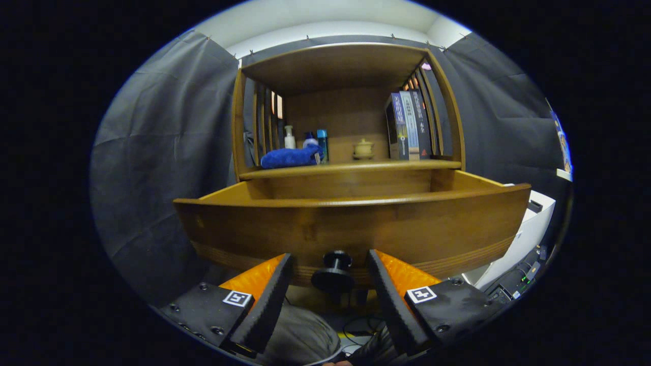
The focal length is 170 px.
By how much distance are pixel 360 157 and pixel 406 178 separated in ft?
1.06

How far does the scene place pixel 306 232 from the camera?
0.528 feet

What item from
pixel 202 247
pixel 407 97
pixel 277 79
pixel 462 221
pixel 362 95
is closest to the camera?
pixel 462 221

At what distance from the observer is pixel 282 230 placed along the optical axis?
0.16m

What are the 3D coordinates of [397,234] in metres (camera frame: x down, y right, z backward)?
(0.050, 0.066, -0.150)

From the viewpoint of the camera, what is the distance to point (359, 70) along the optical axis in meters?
0.51

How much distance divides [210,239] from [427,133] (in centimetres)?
59.6

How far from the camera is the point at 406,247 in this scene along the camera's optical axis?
0.505ft

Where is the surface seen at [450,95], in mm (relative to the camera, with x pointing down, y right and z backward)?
(-258, 288, -254)

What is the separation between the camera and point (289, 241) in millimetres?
168

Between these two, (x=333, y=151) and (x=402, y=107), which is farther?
(x=333, y=151)

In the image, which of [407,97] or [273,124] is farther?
[273,124]

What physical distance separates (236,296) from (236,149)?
16.68 inches

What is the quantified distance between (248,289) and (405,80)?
35.57 inches

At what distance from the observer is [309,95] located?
2.488 ft

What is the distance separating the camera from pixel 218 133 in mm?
921

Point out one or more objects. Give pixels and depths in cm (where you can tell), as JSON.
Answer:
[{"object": "knob", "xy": [334, 269]}, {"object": "drawer", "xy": [351, 224], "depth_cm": 15.1}]

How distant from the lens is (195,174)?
2.435 ft
